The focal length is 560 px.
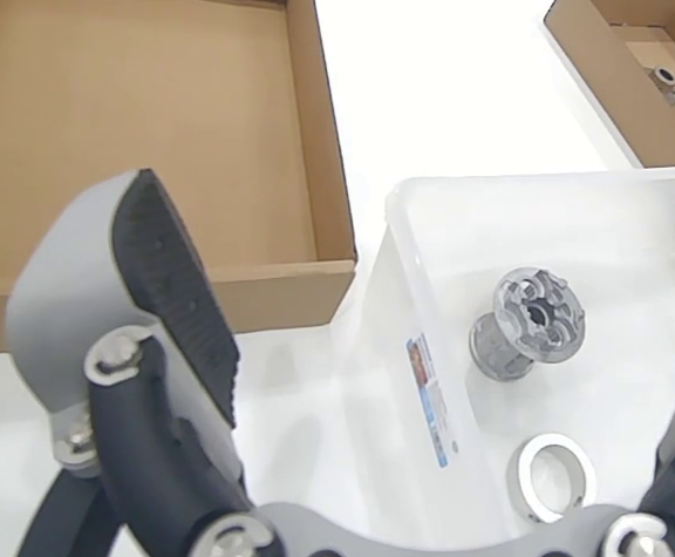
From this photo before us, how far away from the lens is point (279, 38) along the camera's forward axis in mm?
452

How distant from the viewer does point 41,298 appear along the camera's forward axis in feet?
0.303

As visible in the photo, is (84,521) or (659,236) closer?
(84,521)

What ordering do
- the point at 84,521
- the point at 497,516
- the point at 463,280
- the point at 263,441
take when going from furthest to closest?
the point at 463,280 > the point at 263,441 > the point at 497,516 > the point at 84,521

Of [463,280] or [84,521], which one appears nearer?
[84,521]

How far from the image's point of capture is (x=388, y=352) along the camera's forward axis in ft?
1.114

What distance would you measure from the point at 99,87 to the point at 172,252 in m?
0.340

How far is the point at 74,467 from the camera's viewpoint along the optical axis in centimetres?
9.4

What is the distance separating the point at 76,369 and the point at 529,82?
50.6 cm

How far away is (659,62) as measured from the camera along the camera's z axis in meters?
0.569

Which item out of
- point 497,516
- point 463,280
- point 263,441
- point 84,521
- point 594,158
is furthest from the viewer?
point 594,158

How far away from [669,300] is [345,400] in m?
0.274

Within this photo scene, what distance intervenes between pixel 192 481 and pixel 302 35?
1.279 feet

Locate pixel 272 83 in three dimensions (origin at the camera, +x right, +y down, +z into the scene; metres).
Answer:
(-0.051, -0.150, 0.429)

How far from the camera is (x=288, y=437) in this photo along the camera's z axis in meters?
0.315

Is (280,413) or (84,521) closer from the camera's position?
(84,521)

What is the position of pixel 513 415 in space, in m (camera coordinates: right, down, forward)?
(0.108, 0.084, 0.347)

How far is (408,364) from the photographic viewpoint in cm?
30.5

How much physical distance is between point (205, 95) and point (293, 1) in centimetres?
11.5

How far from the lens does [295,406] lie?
323mm

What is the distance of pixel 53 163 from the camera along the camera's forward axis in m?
0.361

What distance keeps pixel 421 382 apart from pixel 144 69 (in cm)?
29.9

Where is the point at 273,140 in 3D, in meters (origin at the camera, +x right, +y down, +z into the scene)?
(-0.046, -0.099, 0.404)
